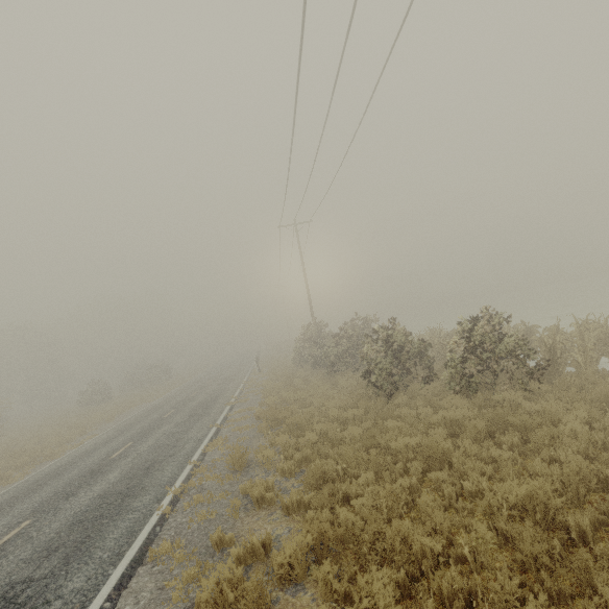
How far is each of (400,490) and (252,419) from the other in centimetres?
936

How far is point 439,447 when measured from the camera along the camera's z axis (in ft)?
23.4

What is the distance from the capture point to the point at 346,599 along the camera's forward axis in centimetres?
425

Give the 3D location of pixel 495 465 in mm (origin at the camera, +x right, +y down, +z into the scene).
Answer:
(3758, 3180, 6362)

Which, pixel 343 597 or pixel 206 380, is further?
pixel 206 380

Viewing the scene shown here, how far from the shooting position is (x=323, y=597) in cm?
430

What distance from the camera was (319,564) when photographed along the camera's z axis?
16.3ft

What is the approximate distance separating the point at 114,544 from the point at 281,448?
4.71m

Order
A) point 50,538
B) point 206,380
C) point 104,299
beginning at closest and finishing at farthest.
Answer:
point 50,538 → point 206,380 → point 104,299

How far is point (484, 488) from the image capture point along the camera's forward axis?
569 centimetres

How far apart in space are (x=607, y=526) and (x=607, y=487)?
89 centimetres

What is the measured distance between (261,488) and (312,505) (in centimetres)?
130

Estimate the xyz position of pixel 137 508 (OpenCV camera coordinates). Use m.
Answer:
(-3.96, 4.87, 7.98)

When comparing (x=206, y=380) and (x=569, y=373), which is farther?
(x=206, y=380)

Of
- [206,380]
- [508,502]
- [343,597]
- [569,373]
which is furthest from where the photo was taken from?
[206,380]

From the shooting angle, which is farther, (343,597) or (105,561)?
(105,561)

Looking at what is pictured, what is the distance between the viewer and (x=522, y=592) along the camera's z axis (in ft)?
12.8

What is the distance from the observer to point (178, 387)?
33.6 m

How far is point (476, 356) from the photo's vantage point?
1041 centimetres

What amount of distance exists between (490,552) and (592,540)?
1288mm
